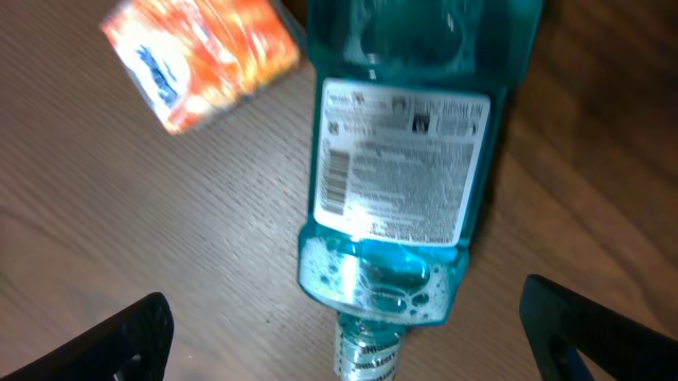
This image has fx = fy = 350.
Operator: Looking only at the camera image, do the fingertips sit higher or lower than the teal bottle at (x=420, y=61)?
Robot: Lower.
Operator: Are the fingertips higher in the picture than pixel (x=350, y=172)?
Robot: No.
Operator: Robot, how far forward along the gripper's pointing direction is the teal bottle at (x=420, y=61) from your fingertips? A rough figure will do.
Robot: 0.05 m.
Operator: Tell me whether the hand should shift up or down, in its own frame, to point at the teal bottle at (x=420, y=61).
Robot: Up.
